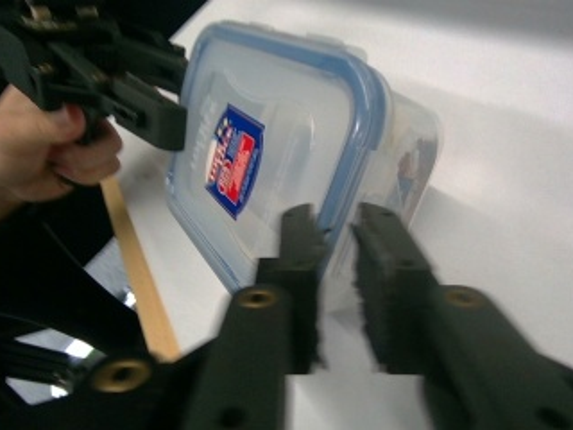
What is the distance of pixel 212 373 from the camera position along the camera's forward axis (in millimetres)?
52

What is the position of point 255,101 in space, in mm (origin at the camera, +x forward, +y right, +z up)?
(135, -11, 39)

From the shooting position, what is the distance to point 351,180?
93 millimetres

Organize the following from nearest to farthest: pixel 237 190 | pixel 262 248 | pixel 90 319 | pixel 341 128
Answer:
1. pixel 341 128
2. pixel 262 248
3. pixel 237 190
4. pixel 90 319

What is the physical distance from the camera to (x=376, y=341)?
0.08 metres

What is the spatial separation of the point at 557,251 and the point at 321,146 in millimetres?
93

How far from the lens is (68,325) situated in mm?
471

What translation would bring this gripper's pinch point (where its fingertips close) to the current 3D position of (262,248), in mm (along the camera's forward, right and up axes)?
(15, -21, -4)

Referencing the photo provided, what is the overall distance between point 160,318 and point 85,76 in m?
0.13

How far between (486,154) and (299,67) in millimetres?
95

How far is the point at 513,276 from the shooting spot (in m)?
0.13

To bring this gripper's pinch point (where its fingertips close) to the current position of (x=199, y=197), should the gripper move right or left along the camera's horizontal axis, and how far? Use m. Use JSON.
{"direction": "left", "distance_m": 0.052}

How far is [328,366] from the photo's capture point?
0.505 feet

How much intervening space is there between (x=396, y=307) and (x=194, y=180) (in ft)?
0.43

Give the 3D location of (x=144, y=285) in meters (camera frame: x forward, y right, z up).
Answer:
(0.248, -0.089, -0.045)

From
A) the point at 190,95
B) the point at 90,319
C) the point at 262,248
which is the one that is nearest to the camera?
the point at 262,248

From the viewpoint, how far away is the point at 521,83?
166mm

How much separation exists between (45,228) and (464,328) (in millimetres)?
476

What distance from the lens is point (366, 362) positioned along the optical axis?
14.6 cm

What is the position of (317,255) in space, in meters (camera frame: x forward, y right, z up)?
(0.078, 0.006, -0.008)

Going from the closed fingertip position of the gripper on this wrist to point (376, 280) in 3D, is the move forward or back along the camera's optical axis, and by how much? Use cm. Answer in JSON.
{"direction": "back", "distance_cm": 3.5}

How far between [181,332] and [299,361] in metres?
0.15

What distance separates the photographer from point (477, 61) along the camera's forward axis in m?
0.19

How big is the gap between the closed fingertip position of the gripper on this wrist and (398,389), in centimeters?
6.5

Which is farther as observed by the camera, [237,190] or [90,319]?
[90,319]

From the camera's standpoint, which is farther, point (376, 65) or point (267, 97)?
point (376, 65)

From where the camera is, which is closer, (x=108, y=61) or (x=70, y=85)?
(x=70, y=85)
